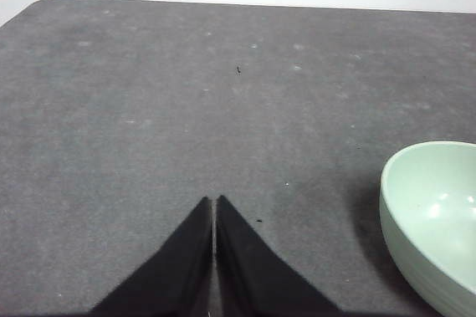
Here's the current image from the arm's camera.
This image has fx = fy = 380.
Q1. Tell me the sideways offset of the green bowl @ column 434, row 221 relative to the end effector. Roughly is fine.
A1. 16 centimetres right, more or less.

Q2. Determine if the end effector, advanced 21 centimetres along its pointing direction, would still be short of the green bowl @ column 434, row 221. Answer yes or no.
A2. No.

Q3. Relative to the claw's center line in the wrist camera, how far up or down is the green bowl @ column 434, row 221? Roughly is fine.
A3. Nudge it 10 centimetres down.

